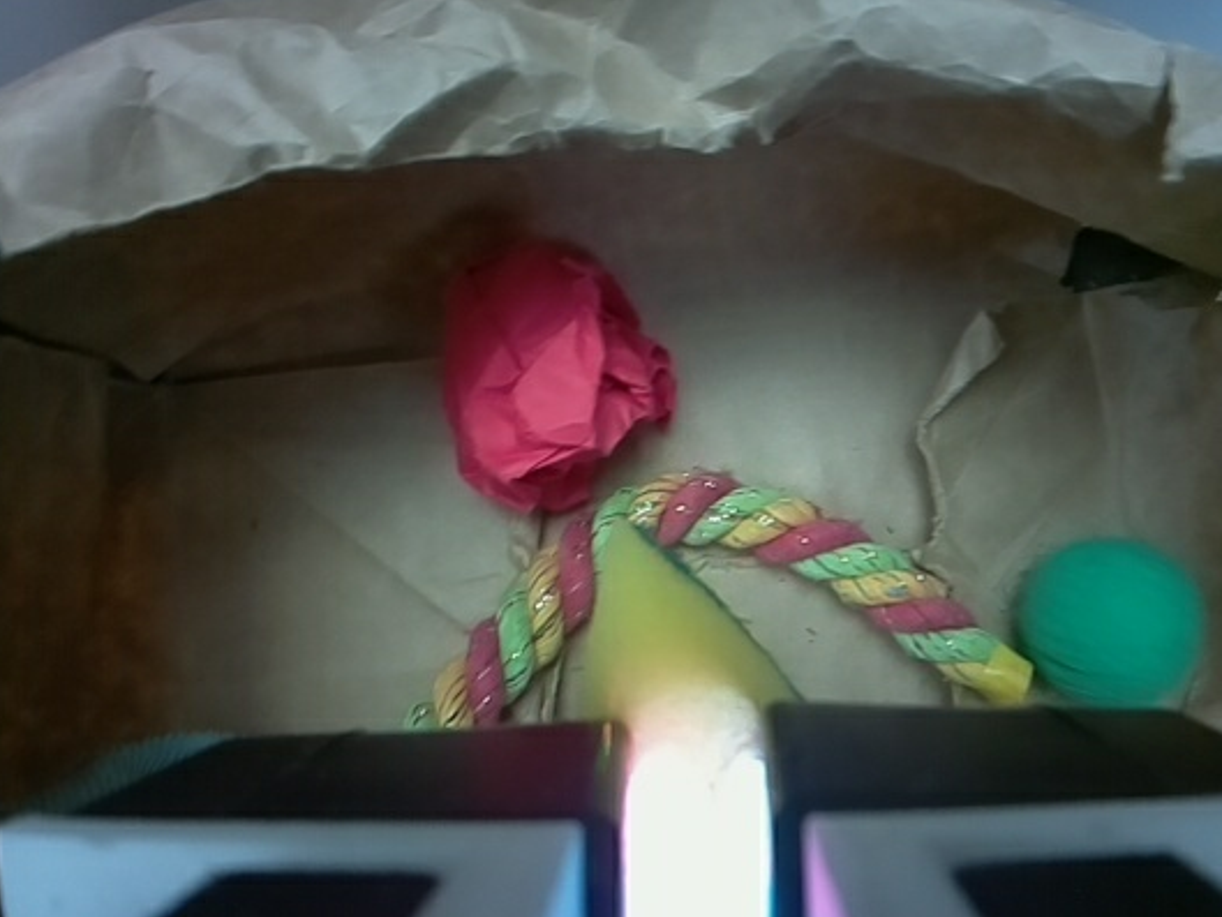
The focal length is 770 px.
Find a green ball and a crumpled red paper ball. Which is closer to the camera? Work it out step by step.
Green ball: pixel (1109, 617), depth ≈ 16.8 cm
Crumpled red paper ball: pixel (548, 373), depth ≈ 14.7 cm
Compare the depths: 14.7 < 16.8
Closer: crumpled red paper ball
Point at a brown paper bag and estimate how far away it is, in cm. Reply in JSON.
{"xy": [657, 56], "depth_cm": 10.3}
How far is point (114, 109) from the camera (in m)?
0.084
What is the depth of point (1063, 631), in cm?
17.5
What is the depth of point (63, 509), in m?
0.155
